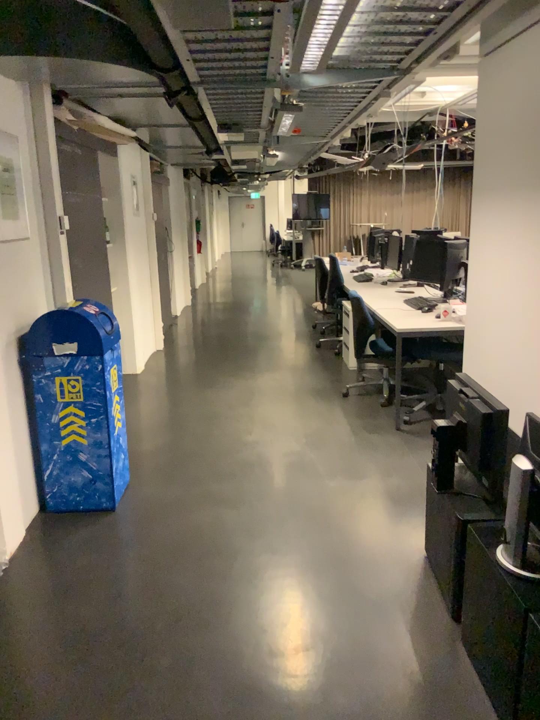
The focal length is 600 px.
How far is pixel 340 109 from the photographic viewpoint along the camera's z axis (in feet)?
12.7

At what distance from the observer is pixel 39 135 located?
302 cm

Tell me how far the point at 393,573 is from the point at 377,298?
2628 millimetres

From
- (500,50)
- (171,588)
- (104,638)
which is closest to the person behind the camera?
(500,50)

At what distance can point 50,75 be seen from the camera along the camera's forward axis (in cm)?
282

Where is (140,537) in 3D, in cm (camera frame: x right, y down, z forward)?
(-62, 90, 290)

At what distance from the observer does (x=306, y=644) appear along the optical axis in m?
2.17

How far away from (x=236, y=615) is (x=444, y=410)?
1160mm

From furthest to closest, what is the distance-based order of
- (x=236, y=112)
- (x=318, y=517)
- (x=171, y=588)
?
(x=236, y=112), (x=318, y=517), (x=171, y=588)

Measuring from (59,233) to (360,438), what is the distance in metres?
2.31

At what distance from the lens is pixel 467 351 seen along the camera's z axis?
7.86 ft

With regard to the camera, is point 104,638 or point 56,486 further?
point 56,486

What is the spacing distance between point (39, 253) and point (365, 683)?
97.3 inches

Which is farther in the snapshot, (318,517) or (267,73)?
(318,517)

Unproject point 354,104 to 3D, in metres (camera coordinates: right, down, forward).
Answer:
(0.52, -1.50, 3.64)

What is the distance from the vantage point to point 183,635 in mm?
2223

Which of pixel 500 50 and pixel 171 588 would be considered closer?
pixel 500 50

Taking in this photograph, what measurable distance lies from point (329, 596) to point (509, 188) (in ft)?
5.63

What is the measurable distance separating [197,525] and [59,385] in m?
0.99

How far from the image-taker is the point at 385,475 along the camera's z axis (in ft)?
11.6

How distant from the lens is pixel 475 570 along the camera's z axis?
2008 mm

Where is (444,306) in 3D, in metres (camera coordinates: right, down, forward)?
(1.26, -0.33, 4.31)

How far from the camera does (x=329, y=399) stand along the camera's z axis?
4.90m
